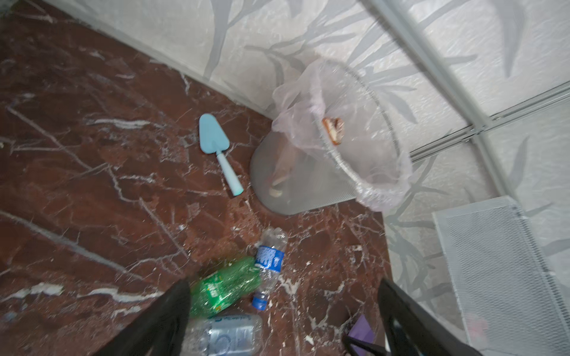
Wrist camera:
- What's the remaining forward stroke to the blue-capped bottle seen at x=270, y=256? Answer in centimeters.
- Around 26.0 cm
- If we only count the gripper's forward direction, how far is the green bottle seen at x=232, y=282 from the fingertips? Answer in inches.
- Around 7.3 in
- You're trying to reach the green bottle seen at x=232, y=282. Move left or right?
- Left
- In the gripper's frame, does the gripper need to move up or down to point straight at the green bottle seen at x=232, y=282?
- Down
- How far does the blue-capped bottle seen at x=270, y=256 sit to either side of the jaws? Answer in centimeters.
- 2.6 cm left
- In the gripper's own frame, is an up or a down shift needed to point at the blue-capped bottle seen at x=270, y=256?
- Down
